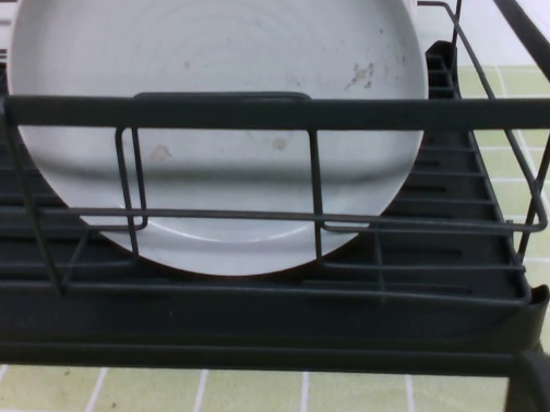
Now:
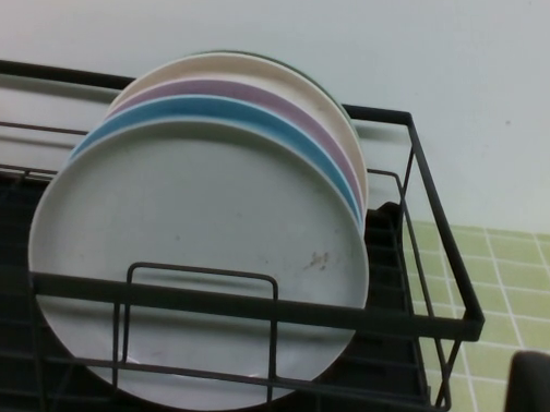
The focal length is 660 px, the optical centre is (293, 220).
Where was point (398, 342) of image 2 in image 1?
[467, 182]
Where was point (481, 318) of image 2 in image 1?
out of view
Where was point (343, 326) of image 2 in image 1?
[400, 127]
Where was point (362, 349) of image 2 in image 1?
[423, 195]
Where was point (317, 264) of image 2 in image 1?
[360, 80]
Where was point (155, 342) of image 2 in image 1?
[179, 202]
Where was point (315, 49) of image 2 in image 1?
out of view
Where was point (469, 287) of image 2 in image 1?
out of view
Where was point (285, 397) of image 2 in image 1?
[338, 250]
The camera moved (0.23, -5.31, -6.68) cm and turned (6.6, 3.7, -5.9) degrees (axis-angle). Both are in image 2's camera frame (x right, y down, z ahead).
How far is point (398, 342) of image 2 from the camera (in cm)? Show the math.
Same point in image 1: (467, 182)
Lens distortion: small
With the camera's turn undone = (467, 182) rotated by (-6.6, -3.7, 5.9) degrees = (421, 274)
Shift in y = 274 - 342 = -68 px
Pixels from centre = 274 - 220 = 54 px
Depth = (focal length * move down - pixels from centre * move ahead) / shift = (660 * (-5.31) - 54 * (-6.68)) / (-68) = (-3504.6 - (-360.72)) / (-68) = -3143.88 / (-68) = 46.2 cm
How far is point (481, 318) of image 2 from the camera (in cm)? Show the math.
Same point in image 1: out of view, so can't triangulate
Depth ~ 31.5 cm
